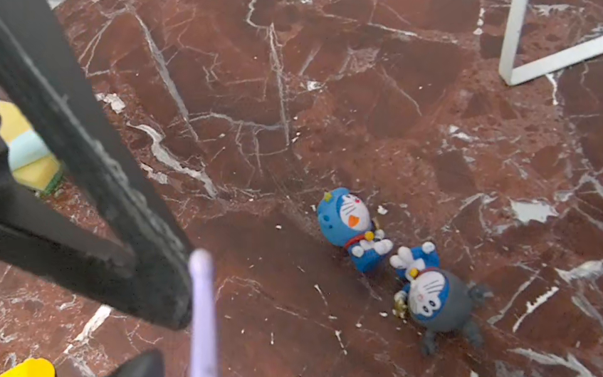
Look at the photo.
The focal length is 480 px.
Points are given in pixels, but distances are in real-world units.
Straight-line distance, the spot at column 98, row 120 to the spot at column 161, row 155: 32 cm.
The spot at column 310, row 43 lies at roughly 43 cm from the camera.
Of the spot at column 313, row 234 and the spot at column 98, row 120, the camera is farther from the spot at column 313, row 234.
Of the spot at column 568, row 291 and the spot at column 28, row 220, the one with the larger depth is the spot at column 568, row 291.
